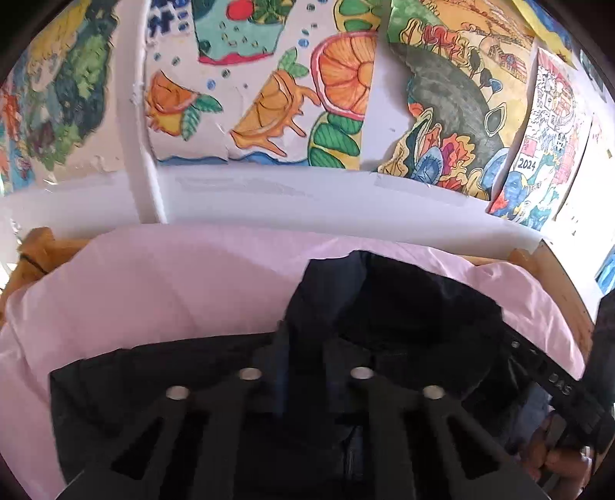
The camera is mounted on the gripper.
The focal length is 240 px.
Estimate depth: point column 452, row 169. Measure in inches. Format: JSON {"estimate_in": 11.0}
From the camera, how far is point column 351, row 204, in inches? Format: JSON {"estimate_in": 12.6}
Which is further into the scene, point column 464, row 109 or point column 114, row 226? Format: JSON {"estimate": "point column 114, row 226"}
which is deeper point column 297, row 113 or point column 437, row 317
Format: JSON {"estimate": "point column 297, row 113"}
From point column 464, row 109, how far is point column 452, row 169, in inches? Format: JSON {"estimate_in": 3.8}
